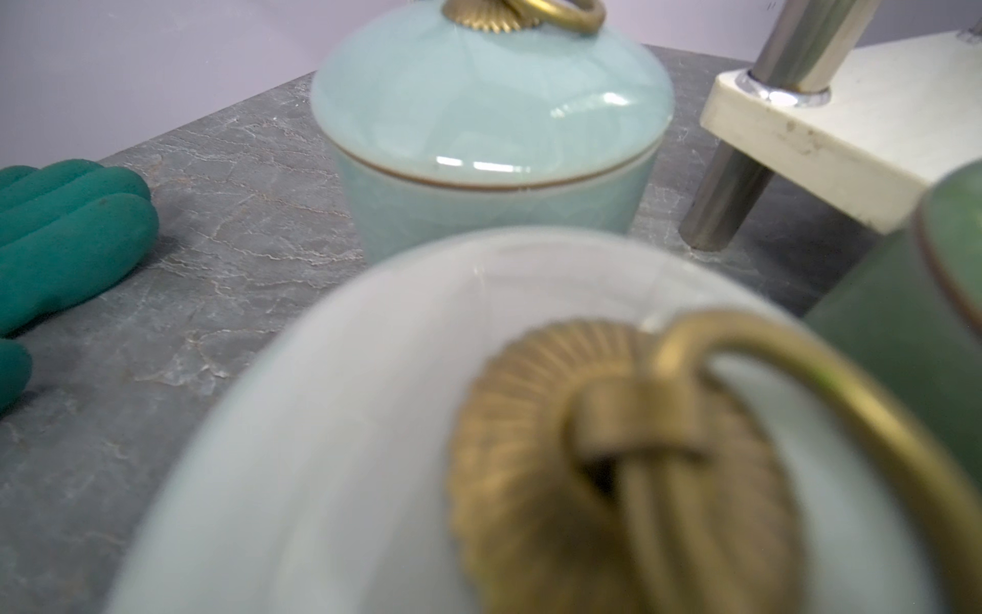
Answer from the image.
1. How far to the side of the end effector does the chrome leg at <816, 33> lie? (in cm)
About 10.2 centimetres to the right, I think.
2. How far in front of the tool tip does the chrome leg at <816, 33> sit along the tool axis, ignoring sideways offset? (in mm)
Around 71 millimetres forward.
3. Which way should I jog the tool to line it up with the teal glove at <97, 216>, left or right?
Left!
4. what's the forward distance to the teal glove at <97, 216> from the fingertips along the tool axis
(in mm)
Still 80 millimetres.
